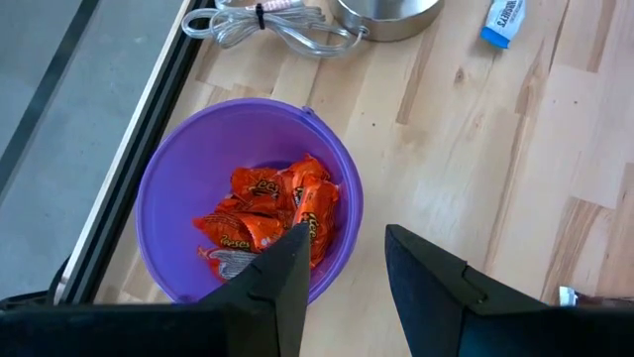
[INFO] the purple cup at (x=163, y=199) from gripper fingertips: 17.1 centimetres
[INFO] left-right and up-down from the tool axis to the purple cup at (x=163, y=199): 12.2 centimetres left; 3.5 centimetres down
